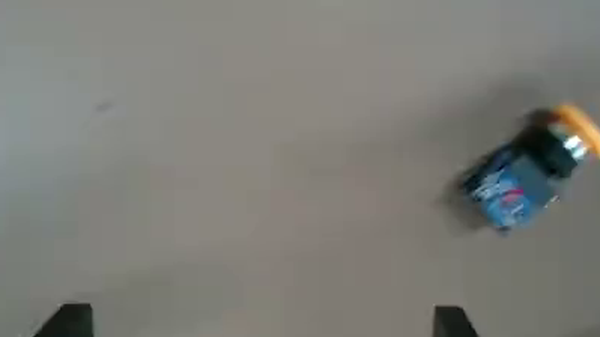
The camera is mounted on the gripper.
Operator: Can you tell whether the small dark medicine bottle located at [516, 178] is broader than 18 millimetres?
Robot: yes
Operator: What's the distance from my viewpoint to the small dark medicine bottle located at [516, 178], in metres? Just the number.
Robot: 0.329
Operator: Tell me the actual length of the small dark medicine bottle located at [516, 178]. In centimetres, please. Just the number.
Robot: 7.8
